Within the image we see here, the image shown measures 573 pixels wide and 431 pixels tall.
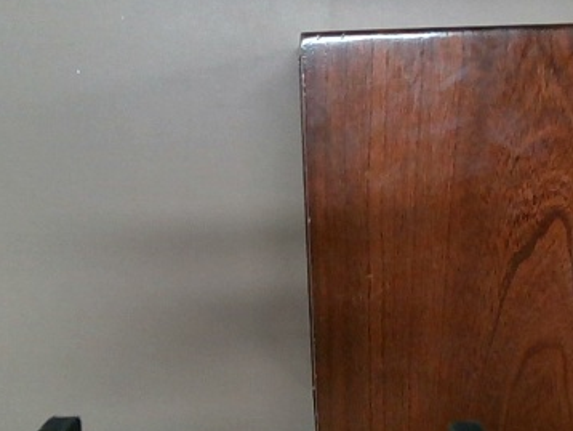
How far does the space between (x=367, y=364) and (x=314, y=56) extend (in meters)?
0.198

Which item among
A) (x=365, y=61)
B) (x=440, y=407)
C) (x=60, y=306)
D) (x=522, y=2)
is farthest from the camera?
(x=60, y=306)

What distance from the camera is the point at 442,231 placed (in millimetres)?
386

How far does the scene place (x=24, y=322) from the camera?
61.6 centimetres

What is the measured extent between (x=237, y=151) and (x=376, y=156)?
0.231 m

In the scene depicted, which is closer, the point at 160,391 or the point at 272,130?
the point at 272,130

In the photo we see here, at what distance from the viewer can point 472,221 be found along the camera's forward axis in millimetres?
384

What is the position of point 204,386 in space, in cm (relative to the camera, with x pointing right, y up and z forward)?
(-8.3, -17.2, 63.2)

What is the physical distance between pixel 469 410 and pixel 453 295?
0.083 meters

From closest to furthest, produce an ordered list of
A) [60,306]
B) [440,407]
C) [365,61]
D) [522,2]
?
[365,61], [440,407], [522,2], [60,306]

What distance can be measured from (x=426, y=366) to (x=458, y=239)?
8.7 cm

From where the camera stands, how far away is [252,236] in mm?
599

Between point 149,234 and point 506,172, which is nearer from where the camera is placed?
point 506,172

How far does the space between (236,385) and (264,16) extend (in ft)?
1.180

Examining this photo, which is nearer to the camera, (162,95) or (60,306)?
(162,95)

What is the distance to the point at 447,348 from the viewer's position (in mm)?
403

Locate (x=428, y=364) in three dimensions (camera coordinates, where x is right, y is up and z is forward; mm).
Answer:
(93, -97, 405)

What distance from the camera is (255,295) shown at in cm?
61.2

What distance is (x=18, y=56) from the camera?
563mm

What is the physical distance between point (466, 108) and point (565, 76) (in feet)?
0.206

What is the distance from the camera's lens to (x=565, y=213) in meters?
0.383

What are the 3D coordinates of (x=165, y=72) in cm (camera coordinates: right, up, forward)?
(-11.0, 13.0, 56.7)

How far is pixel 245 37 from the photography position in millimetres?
560
